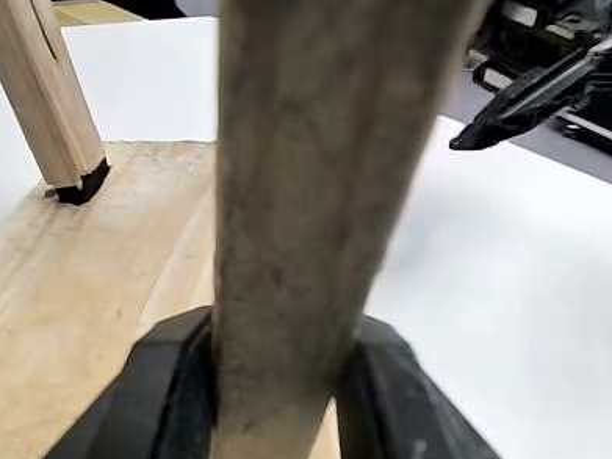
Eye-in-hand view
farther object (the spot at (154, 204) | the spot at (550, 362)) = spot at (550, 362)
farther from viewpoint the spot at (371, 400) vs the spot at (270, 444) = spot at (270, 444)
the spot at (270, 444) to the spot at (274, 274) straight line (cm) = 5
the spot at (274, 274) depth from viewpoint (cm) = 6
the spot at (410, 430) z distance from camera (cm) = 6
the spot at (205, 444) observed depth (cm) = 8
